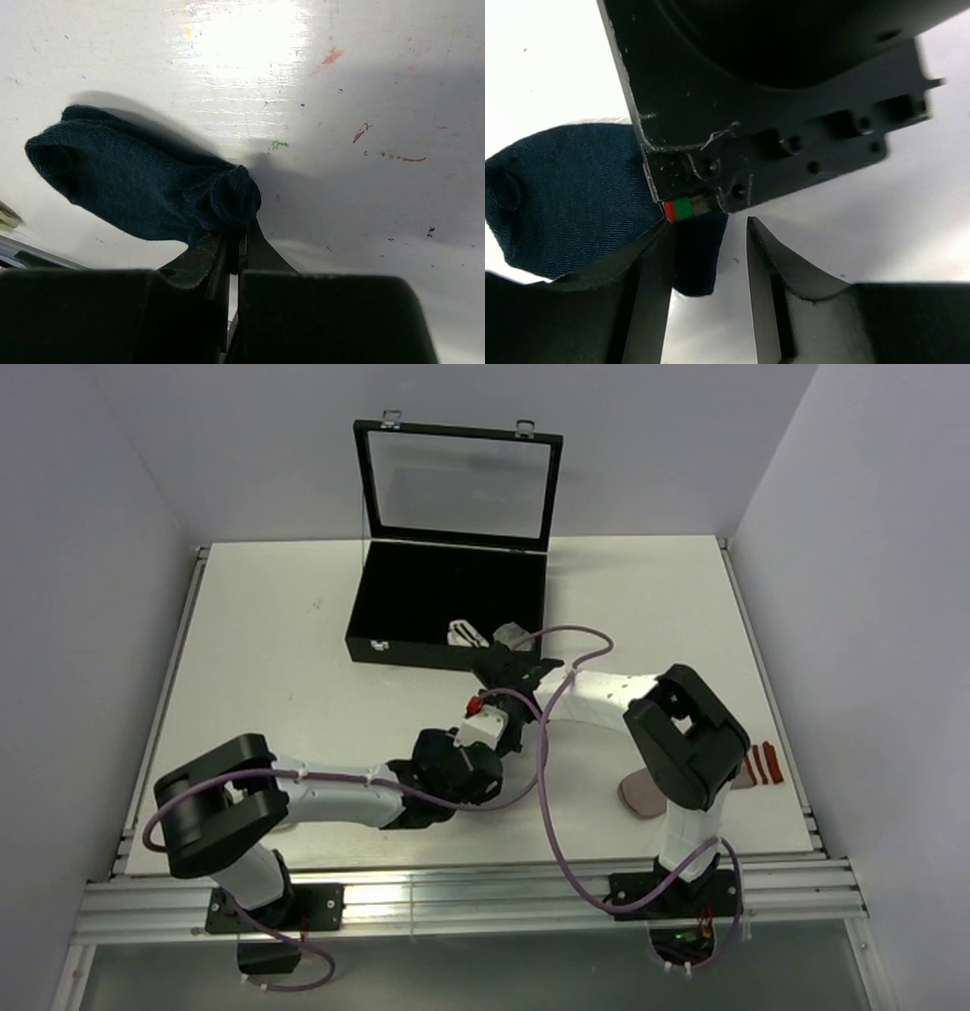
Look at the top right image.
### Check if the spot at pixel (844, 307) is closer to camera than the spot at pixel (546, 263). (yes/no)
Yes.

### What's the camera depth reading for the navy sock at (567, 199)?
Roughly 16.1 centimeters.

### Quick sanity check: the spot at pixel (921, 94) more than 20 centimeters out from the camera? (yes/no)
No.

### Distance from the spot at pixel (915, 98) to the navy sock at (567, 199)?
Roughly 15.9 centimeters.

